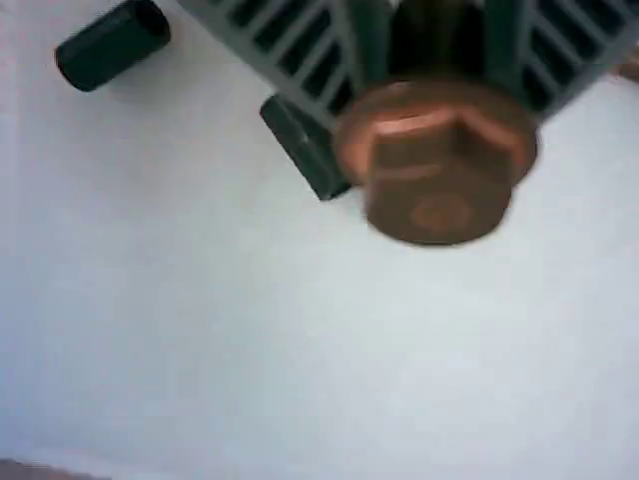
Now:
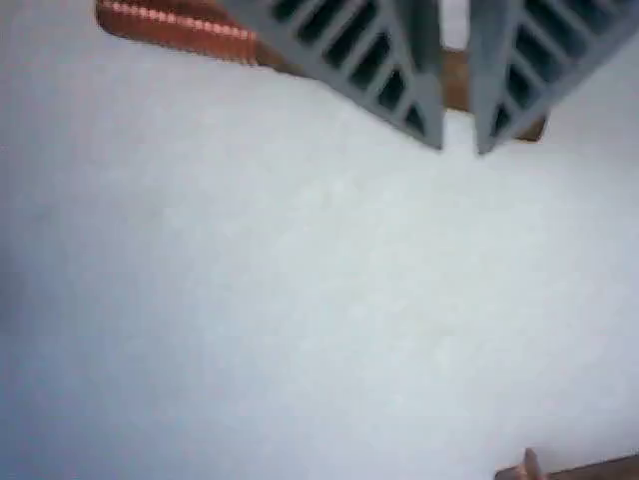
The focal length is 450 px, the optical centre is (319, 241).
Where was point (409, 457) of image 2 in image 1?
[246, 397]
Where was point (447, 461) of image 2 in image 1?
[267, 403]
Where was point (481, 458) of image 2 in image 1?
[287, 405]
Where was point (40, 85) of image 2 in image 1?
[31, 58]
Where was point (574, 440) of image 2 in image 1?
[341, 405]
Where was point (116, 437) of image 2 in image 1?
[63, 353]
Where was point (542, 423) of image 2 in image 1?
[328, 393]
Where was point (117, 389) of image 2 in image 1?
[68, 322]
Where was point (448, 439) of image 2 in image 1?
[272, 392]
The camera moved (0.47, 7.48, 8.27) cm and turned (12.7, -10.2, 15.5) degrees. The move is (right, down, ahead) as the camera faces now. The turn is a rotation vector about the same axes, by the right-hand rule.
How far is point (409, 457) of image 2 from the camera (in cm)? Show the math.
Match in image 1: (246, 397)
Lens distortion: small
Without the rotation = (246, 397) rotated by (-12.7, 10.2, -15.5) degrees = (386, 523)
Parallax in y = 523 − 457 = 66 px
Pixels from centre = 523 − 241 = 282 px
Depth = (focal length × move down − pixels from centre × move ahead) ÷ parallax = (450 × 7.48 − 282 × 8.27) ÷ 66 = (3366 − 2332.14) ÷ 66 = 1033.86 ÷ 66 = 15.7 cm
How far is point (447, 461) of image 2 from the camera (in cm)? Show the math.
Match in image 1: (267, 403)
Lens distortion: small
Without the rotation = (267, 403) rotated by (-12.7, 10.2, -15.5) degrees = (411, 526)
Parallax in y = 526 − 461 = 65 px
Pixels from centre = 526 − 241 = 285 px
Depth = (focal length × move down − pixels from centre × move ahead) ÷ parallax = (450 × 7.48 − 285 × 8.27) ÷ 65 = (3366 − 2356.95) ÷ 65 = 1009.05 ÷ 65 = 15.5 cm
